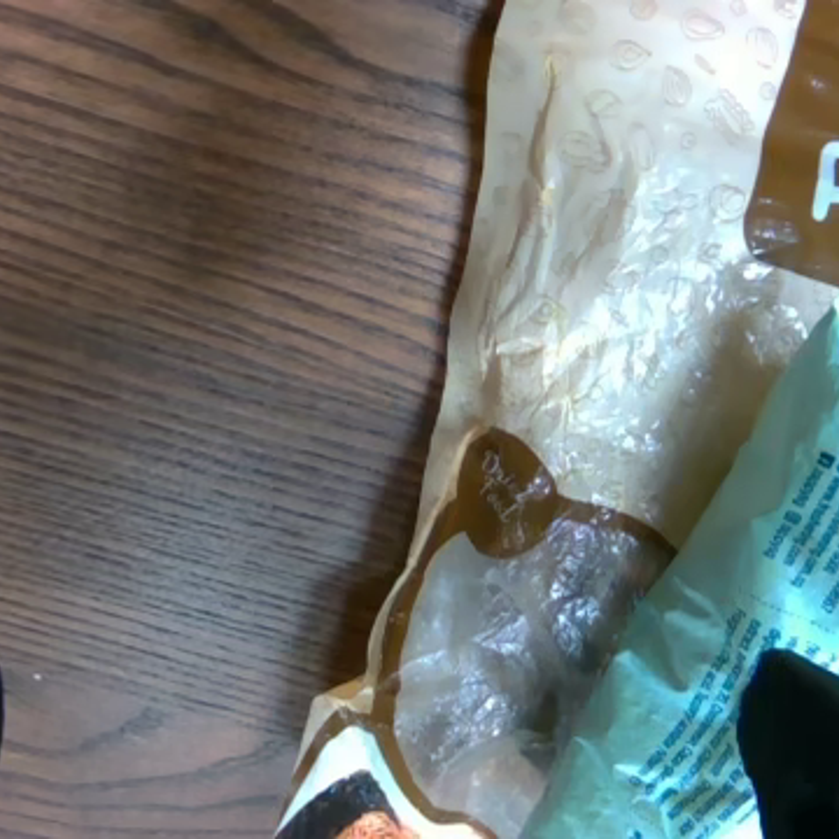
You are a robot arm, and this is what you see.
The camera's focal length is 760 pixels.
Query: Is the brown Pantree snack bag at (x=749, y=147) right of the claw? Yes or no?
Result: Yes
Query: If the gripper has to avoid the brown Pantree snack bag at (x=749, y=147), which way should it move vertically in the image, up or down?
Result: Down
